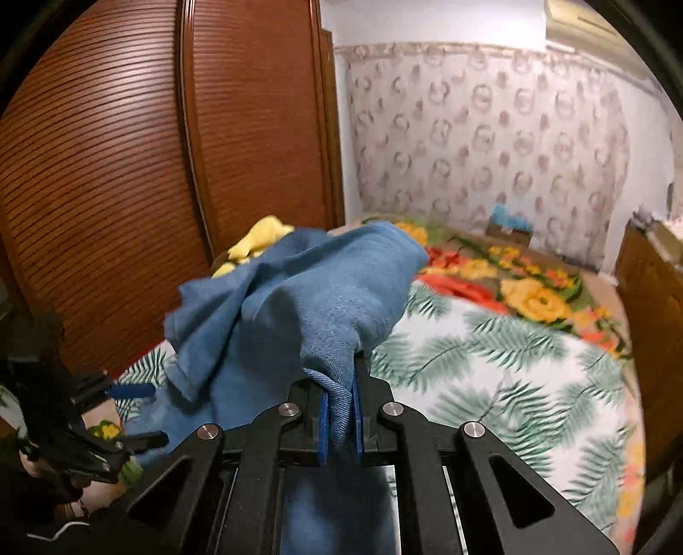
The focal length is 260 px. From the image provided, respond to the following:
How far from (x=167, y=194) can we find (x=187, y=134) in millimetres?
194

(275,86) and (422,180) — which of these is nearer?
(275,86)

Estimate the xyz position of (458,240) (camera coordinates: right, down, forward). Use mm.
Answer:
(582, -255, 1151)

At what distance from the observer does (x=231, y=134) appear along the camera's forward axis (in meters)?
0.711

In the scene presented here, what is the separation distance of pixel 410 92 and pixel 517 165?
0.918 metres

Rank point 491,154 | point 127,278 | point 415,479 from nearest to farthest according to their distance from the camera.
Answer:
point 415,479 → point 127,278 → point 491,154

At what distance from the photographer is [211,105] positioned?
604 millimetres

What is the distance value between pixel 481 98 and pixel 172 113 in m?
1.790

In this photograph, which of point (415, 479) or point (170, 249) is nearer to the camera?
point (415, 479)

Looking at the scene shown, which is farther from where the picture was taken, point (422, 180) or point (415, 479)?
point (422, 180)

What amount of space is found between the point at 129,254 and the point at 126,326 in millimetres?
223

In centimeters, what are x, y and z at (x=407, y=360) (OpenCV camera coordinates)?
(8.4, 8.1, 30.0)

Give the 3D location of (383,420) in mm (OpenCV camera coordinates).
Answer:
(14, 40, 74)

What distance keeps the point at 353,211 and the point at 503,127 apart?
142.7 cm

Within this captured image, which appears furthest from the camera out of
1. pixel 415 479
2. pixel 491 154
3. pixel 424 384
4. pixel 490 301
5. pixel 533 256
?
pixel 491 154

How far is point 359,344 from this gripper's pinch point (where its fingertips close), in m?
0.029

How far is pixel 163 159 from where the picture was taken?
1.879ft

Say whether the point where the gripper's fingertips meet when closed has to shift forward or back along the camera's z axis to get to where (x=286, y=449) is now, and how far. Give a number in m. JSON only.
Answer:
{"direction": "back", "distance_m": 0.065}

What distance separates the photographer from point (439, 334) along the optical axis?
327mm

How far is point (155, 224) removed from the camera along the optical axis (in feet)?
2.060

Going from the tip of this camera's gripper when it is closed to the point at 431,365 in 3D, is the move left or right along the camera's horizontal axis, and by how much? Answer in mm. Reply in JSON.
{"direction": "right", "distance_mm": 111}

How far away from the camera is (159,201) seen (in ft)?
2.017

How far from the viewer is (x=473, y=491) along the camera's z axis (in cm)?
4.7

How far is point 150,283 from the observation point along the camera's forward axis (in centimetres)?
66.2

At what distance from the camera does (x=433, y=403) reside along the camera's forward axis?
0.250 meters

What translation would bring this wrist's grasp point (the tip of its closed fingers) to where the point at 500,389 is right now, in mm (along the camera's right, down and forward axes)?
(188, 75, 116)

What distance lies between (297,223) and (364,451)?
112.7cm
